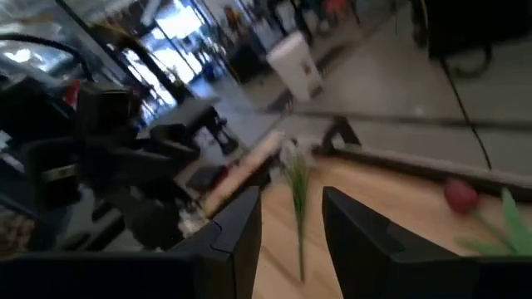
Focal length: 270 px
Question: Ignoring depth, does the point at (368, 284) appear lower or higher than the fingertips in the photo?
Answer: Lower.

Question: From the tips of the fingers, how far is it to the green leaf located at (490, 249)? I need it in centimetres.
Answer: 32.2 centimetres.

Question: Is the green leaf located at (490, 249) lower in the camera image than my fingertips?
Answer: Yes.

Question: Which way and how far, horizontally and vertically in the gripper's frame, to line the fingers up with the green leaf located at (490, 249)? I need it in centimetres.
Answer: 24.0 centimetres to the right / 15.5 centimetres down.

